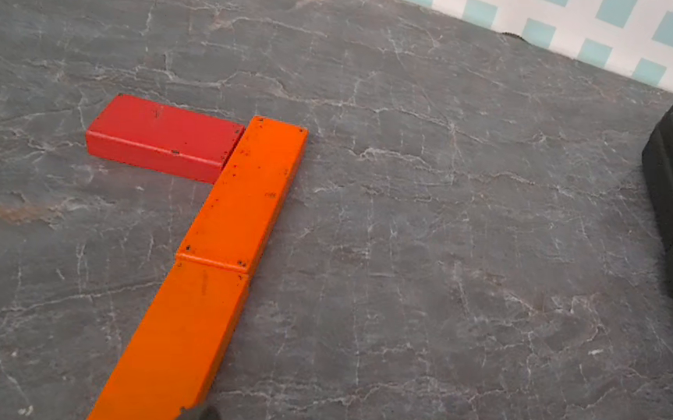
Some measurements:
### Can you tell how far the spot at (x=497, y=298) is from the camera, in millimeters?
It's roughly 259mm from the lens.

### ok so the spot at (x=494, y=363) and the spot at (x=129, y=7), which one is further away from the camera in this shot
That's the spot at (x=129, y=7).

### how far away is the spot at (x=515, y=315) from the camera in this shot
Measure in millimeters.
Close to 253mm.

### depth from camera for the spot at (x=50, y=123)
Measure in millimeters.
Roughly 299mm from the viewpoint.

